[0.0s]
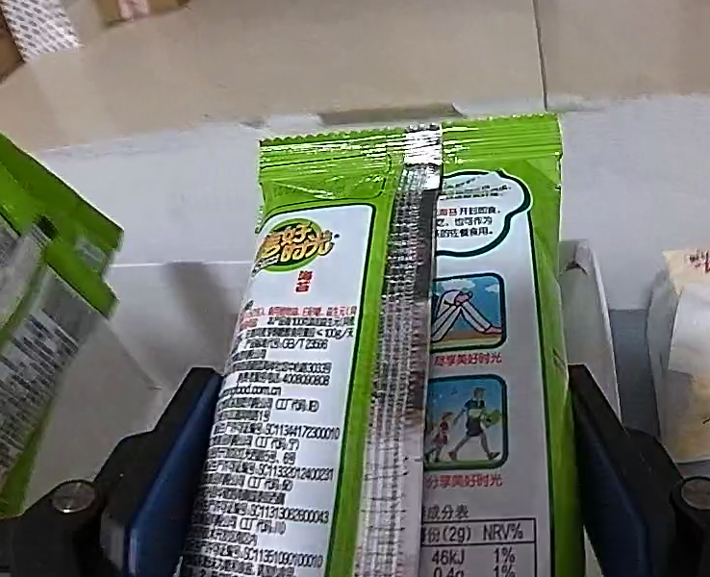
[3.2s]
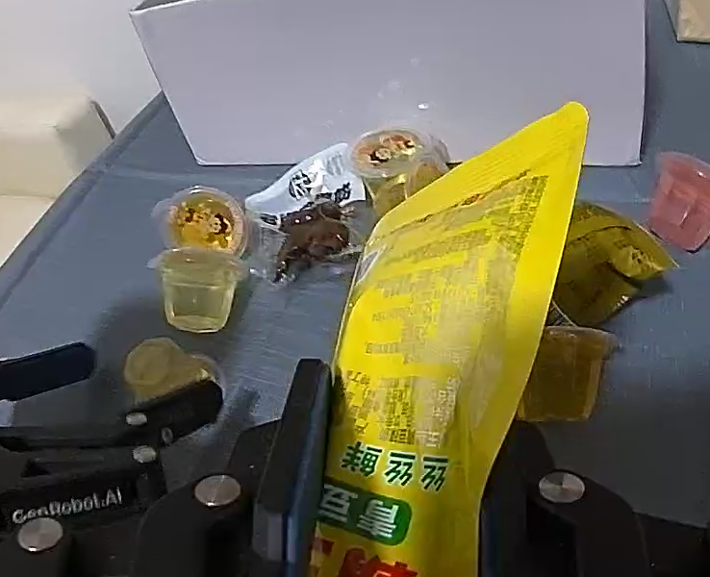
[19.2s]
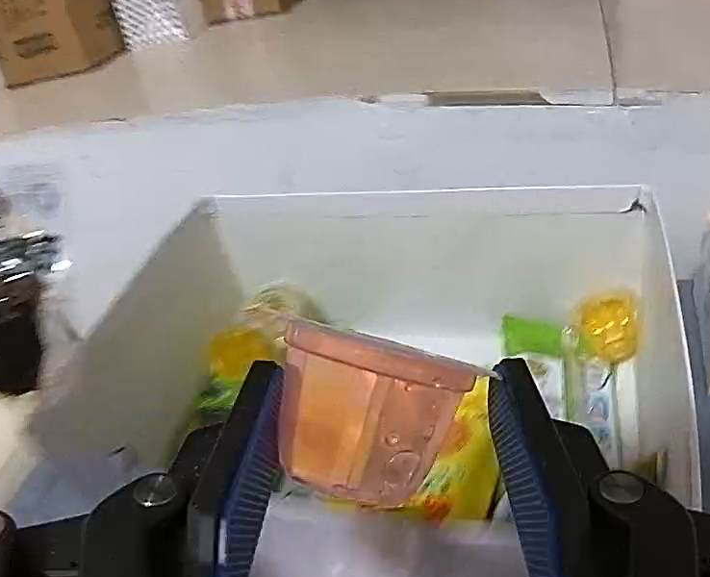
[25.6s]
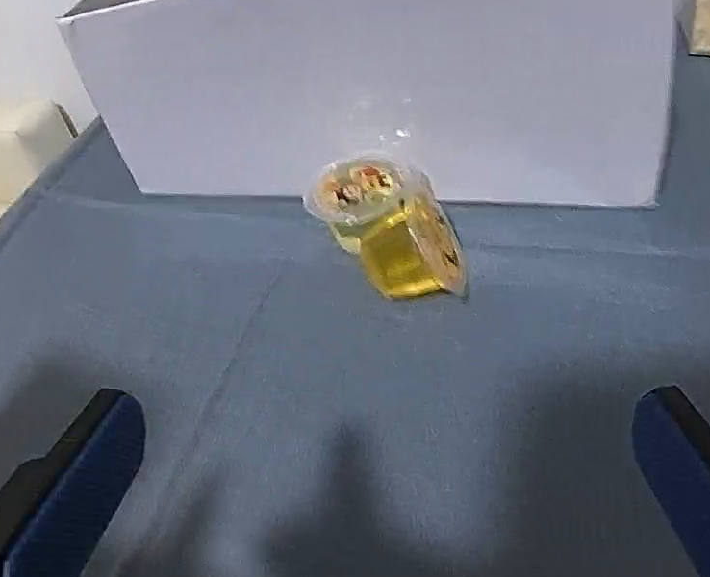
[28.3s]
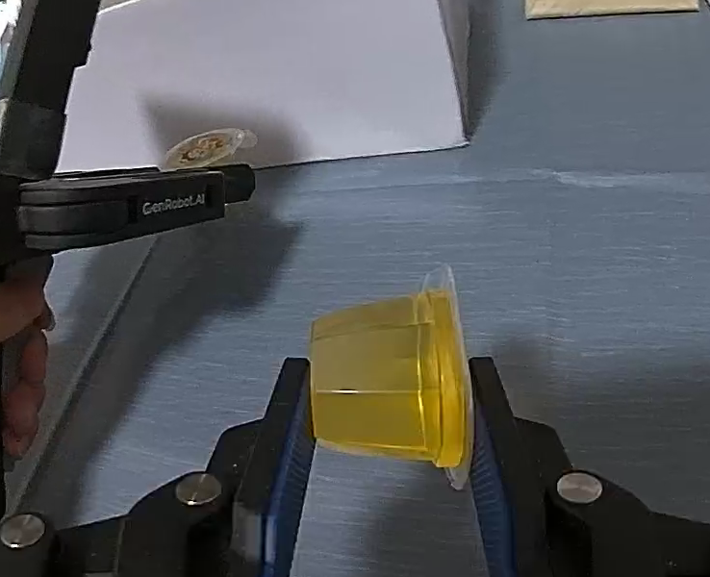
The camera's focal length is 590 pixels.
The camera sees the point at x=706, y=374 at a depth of nineteen centimetres.
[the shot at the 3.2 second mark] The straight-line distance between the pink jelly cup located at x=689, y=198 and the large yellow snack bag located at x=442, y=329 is nineteen centimetres.
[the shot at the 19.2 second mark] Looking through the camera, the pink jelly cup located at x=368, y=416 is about ten centimetres away.
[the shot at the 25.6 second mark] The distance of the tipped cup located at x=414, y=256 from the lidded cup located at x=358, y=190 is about four centimetres.
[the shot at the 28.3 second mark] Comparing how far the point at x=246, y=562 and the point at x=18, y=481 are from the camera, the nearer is the point at x=246, y=562.
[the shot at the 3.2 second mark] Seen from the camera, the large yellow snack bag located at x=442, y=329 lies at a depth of ten centimetres.
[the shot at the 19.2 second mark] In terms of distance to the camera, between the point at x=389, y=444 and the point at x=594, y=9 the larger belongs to the point at x=594, y=9.
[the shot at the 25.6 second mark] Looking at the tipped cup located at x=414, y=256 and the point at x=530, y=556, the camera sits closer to the point at x=530, y=556.
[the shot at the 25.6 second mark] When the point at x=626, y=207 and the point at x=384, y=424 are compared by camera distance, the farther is the point at x=626, y=207.
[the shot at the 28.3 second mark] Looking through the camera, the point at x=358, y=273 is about twenty-seven centimetres away.
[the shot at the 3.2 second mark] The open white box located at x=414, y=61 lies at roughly twenty-eight centimetres from the camera.
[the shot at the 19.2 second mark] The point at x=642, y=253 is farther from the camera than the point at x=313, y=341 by twenty-one centimetres.
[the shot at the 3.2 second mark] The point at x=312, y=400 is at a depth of ten centimetres.
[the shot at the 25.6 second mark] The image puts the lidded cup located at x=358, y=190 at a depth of twenty-five centimetres.
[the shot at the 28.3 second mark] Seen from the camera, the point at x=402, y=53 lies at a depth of twenty-seven centimetres.
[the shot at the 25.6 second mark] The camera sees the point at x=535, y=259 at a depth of twenty-four centimetres.
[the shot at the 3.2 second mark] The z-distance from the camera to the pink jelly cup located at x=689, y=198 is twenty-three centimetres.
